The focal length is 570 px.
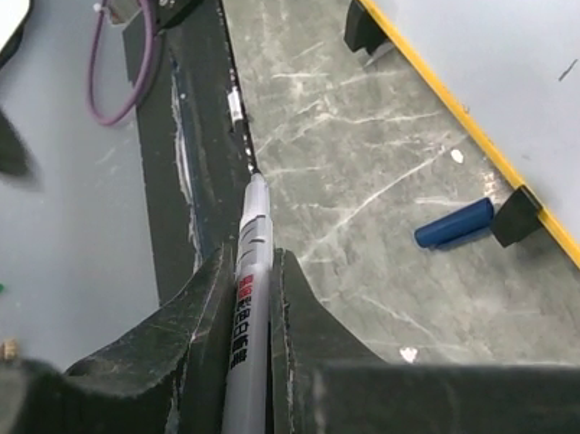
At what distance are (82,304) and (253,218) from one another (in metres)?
0.391

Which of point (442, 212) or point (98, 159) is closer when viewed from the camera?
point (442, 212)

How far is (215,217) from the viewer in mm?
413

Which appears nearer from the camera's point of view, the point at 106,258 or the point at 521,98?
the point at 521,98

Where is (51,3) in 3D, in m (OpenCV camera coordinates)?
(-0.300, -0.268, 0.690)

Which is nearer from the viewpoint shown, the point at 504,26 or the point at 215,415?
the point at 215,415

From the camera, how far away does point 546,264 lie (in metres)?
0.261

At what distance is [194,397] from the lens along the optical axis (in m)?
0.082

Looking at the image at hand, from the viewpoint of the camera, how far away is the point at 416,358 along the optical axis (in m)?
0.295

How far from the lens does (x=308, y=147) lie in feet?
1.211

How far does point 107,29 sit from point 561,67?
484 mm

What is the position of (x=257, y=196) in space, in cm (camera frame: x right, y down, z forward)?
(-1.0, -0.6, 17.9)

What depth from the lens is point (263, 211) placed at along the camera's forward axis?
17.2cm

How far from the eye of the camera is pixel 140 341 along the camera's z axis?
0.089m

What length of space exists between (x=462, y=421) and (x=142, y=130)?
49.2 cm

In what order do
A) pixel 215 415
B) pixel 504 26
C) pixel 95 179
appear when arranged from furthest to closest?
pixel 95 179 → pixel 504 26 → pixel 215 415

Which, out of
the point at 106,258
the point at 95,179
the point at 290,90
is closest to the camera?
the point at 290,90

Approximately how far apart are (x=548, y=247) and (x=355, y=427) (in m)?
0.257

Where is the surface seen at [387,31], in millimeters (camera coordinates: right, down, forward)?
(54, -103, 312)

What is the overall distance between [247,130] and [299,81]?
54 millimetres

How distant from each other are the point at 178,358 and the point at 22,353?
22.18 inches

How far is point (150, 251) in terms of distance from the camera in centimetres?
45.5

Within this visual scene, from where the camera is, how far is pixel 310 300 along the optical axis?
0.111 m
